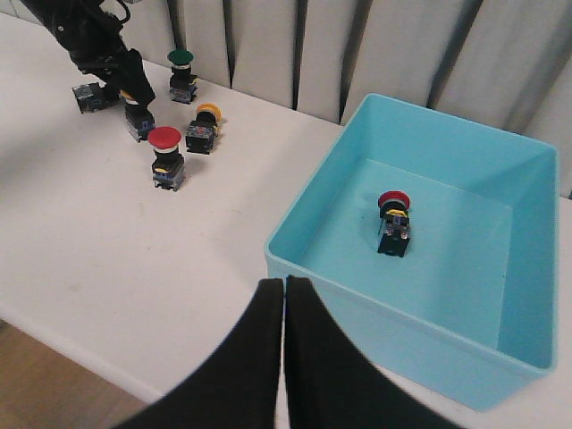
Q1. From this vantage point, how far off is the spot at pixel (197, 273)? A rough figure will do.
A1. Roughly 19 inches

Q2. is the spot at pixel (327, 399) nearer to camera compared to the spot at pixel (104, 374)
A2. Yes

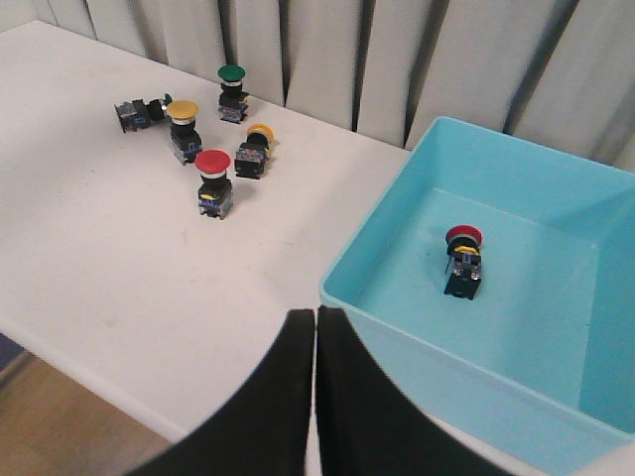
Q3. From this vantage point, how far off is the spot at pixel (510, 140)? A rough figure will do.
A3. Roughly 22 inches

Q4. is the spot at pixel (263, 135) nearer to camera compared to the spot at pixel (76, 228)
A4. No

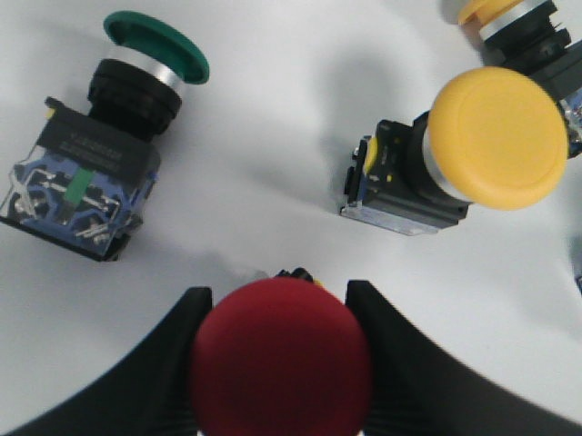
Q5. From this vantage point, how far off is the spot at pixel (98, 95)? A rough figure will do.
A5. Roughly 6 inches

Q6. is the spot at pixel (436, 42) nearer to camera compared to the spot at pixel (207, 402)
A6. No

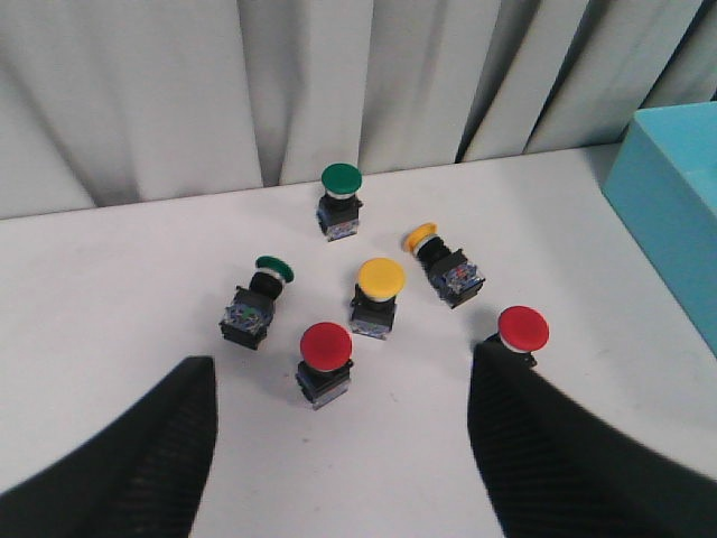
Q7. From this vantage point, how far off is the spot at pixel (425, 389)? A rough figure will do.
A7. Roughly 18 inches

